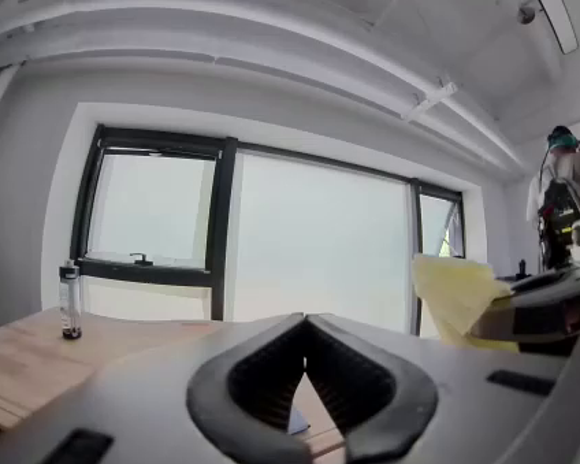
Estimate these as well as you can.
Tell me if the cloth at 456,296 is farther away than pixel 372,158.
[1] No [2] Yes
1
Tell me if pixel 471,326 is farther away than pixel 119,175.
[1] Yes [2] No
2
Tell me if pixel 305,294 is farther away than pixel 157,294.
[1] Yes [2] No
1
What depth does the camera see pixel 245,152 at?
[1] 0.817 metres [2] 1.363 metres
2
what is distance of pixel 447,101 to the camera
[1] 0.965 metres [2] 0.611 metres
1
